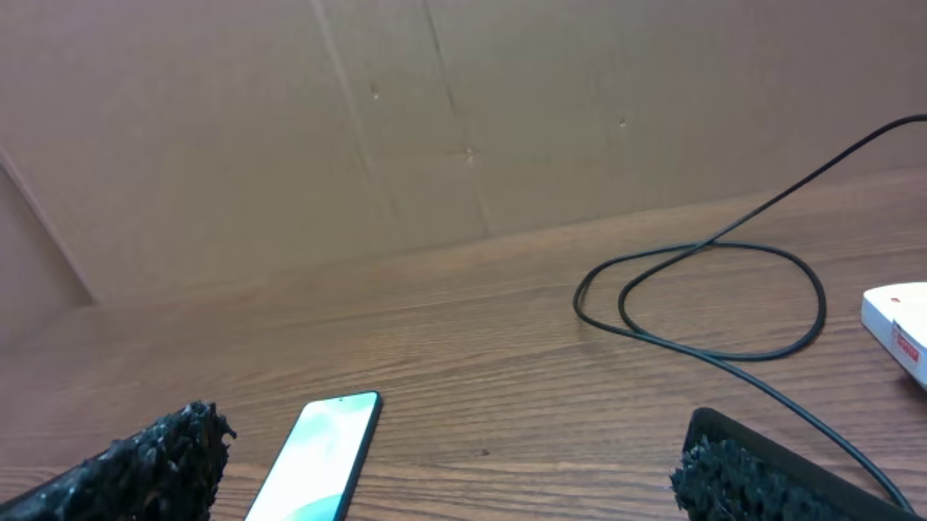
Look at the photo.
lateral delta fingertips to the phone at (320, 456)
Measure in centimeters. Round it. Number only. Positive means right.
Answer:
-11
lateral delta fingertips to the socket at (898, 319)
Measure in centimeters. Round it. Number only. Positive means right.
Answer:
+28
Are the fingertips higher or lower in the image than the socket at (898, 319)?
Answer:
lower
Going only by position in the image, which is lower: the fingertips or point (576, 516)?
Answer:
point (576, 516)
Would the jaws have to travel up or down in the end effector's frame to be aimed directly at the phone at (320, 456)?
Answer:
down
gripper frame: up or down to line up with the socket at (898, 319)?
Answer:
down
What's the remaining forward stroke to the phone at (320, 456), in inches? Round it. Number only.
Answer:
7
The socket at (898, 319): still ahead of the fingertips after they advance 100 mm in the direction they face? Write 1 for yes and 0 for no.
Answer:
1
